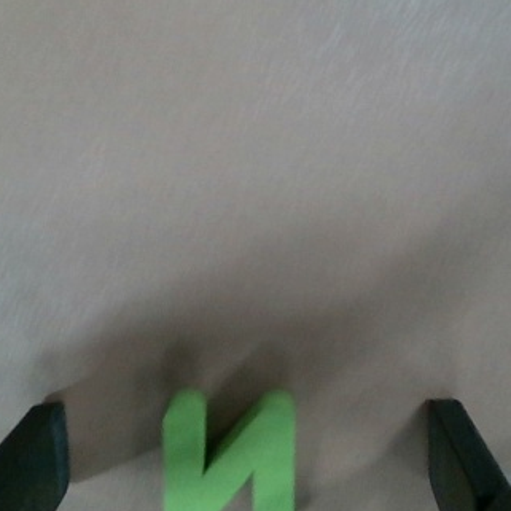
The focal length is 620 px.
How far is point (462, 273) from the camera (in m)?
0.141
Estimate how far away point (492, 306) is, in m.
0.141
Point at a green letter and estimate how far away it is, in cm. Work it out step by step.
Location: (257, 451)
Endpoints: (164, 466), (292, 468)
Size in the image = √((292 - 164)² + (468 - 466)²) = 128 px
Actual size ≈ 2.9 cm
Depth = focal length · actual size / size in the image = 620 · 2.9 / 128 = 14.0 cm
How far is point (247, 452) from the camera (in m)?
0.138
